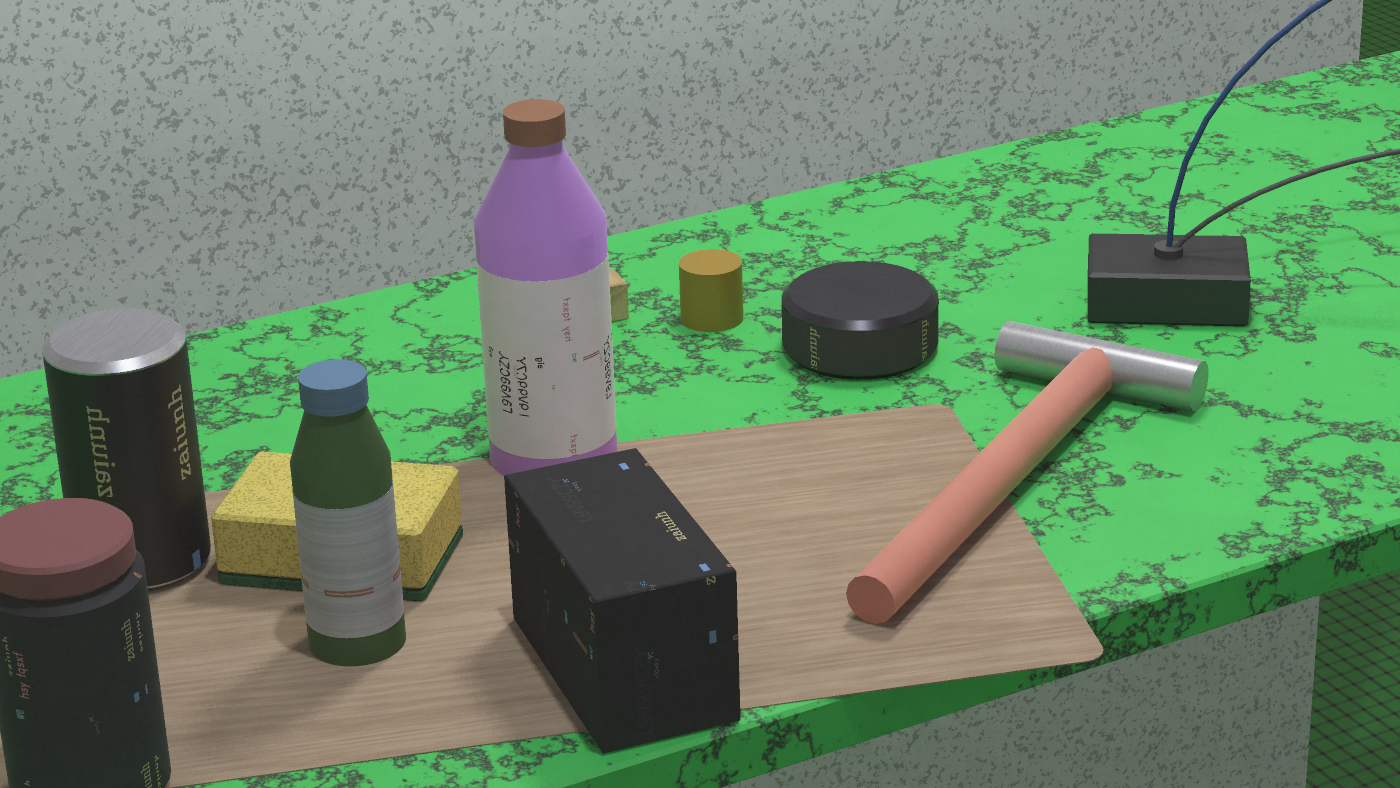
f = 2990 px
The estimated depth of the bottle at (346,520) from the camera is 132 centimeters.
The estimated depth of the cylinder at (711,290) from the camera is 165 centimeters.
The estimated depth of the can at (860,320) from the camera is 159 centimeters.
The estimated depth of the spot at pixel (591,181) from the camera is 197 centimeters.
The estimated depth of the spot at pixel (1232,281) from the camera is 163 centimeters.
